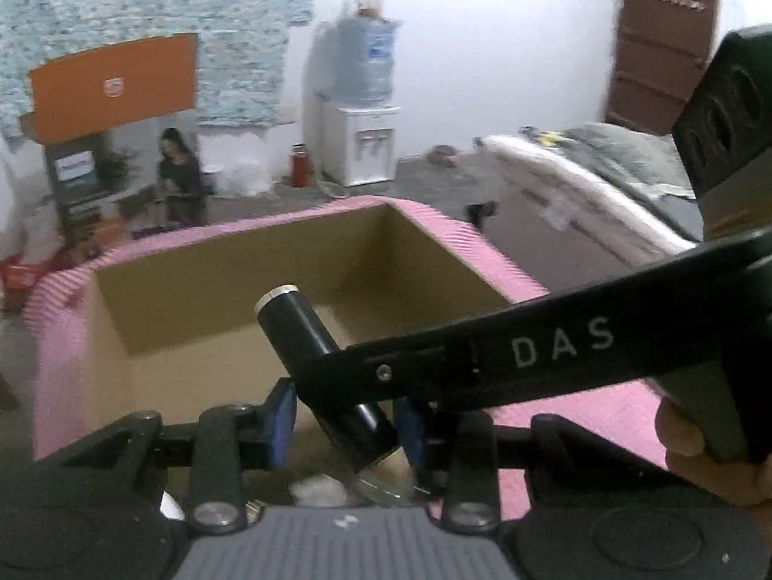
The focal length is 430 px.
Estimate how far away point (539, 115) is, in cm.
228.0
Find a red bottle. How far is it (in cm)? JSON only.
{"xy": [299, 164], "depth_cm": 177.9}
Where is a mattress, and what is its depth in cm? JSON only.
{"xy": [590, 181], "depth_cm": 63.3}
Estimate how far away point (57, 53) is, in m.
1.204
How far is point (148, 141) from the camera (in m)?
1.019
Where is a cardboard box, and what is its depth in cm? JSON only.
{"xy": [205, 301], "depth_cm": 40.7}
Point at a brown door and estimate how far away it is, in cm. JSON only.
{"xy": [666, 24], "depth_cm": 178.3}
